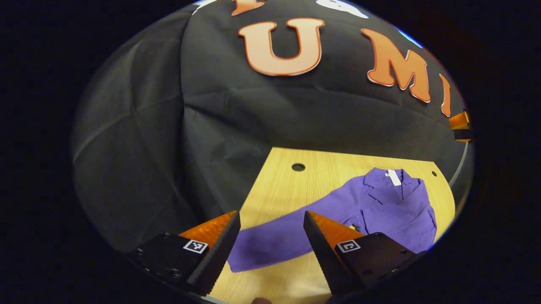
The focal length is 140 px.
range to the outstretched sleeve at (274, 241) (metres):
0.265
camera range to the table at (288, 190) (metres):
0.421
lens-to-point (323, 242) distance (metres):
0.076
front-most of point (375, 180), point (336, 231):
point (336, 231)
point (263, 198)-point (273, 169) closer to camera:
point (263, 198)
camera range to point (226, 246) (metres):
0.085
measured distance the outstretched sleeve at (274, 241) to the table at (288, 190) (metres):
0.196
